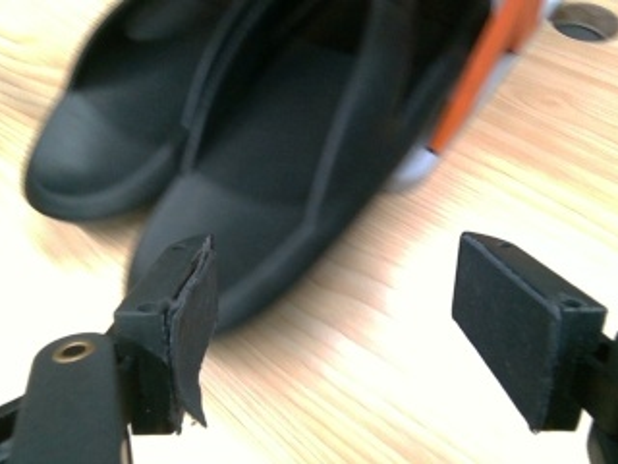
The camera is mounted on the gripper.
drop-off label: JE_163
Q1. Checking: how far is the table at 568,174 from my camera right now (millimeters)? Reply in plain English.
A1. The camera is 238 mm from the table at 568,174.

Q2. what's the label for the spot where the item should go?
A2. the drop-off label is JE_163.

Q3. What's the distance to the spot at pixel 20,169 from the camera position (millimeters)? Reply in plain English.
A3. That's 252 mm.

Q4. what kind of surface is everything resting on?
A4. it's a light surface with a wood grain pattern, like a tabletop.

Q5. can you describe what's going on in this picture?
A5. two dark gripper fingers reach in from the bottom corners over a pale wood-grain surface. beyond them are two black, slipper-like things lying side by side, a bit out of focus. next to those is part of an orange and grey object, and there's a round hole or ring in the top right corner.

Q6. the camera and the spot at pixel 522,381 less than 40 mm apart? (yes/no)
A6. No

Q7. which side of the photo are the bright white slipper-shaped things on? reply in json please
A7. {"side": "upper left to middle", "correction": "the slipper-shaped things are black, not white"}

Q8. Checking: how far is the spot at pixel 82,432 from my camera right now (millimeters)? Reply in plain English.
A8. I'd estimate 49 mm.

